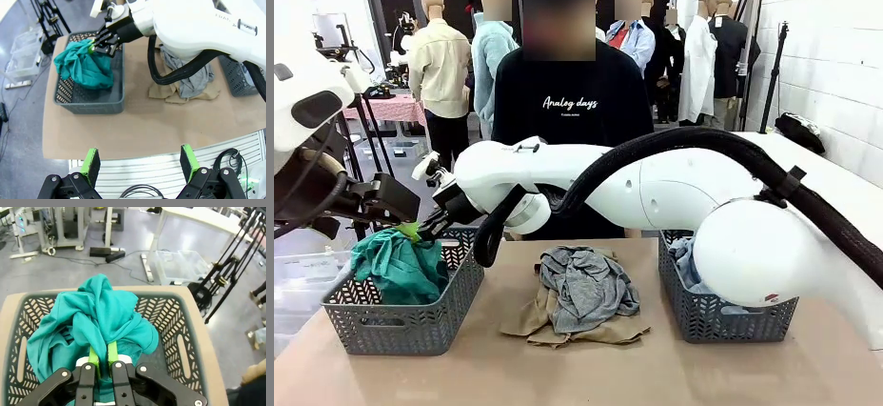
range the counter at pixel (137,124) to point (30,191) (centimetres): 151
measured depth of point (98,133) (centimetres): 51
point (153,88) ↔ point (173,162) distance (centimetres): 33
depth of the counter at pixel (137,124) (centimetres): 52
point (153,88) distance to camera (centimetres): 56
